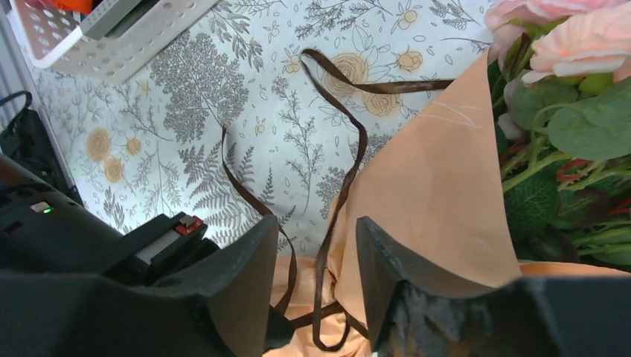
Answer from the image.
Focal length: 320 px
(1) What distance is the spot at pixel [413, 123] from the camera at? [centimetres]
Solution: 20.0
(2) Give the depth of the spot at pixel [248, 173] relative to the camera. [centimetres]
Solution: 31.1
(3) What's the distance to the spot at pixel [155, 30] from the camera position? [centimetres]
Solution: 32.0
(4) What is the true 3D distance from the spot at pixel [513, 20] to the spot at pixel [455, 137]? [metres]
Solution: 0.091
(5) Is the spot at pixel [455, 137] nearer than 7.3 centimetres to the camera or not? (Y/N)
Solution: N
